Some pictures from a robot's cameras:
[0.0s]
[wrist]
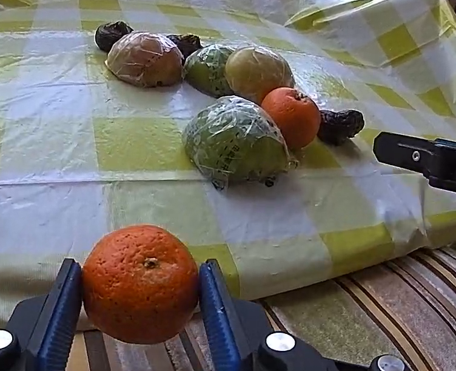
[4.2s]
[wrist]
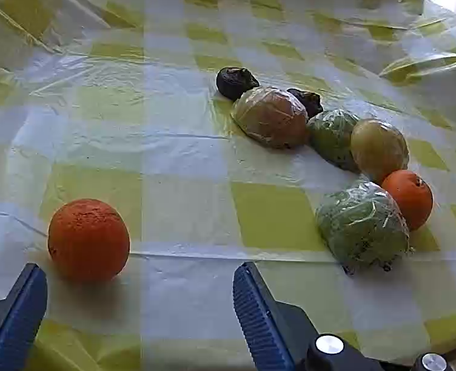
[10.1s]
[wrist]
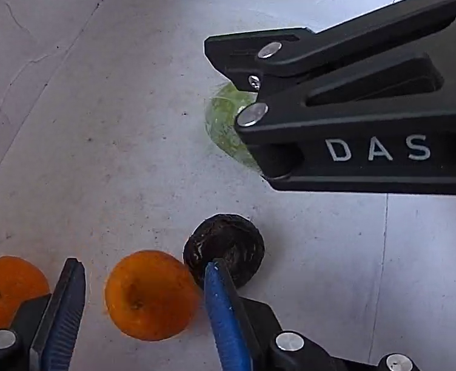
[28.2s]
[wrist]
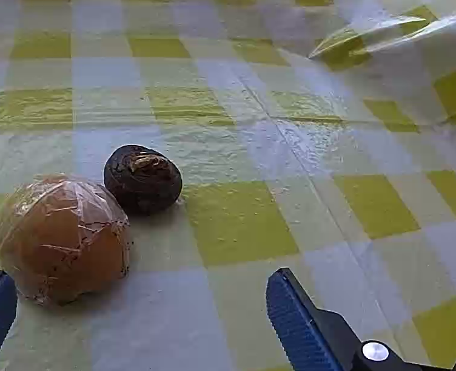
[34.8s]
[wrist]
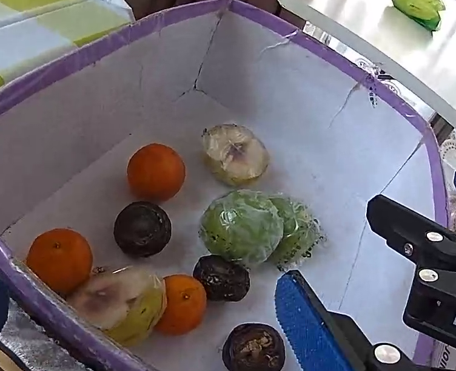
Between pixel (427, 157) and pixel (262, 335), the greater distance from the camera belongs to pixel (427, 157).
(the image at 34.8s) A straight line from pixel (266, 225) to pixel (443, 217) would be 13 cm long.
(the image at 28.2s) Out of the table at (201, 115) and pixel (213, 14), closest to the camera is the table at (201, 115).
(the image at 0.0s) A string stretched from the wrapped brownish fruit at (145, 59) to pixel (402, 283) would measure 24 cm.
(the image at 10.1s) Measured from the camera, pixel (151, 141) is 22 cm away.
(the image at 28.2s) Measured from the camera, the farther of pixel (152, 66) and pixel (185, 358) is pixel (152, 66).
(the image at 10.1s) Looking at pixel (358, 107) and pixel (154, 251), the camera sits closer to pixel (358, 107).
